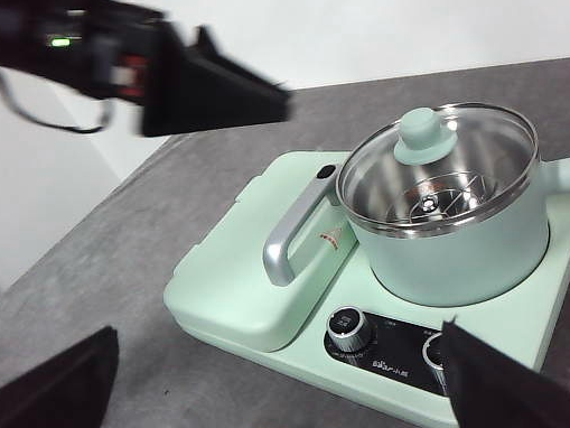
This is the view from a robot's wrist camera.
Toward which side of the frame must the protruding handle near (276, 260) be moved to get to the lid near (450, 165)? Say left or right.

Right.

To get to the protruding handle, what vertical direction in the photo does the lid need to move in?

Down.

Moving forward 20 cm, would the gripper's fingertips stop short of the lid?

Yes.

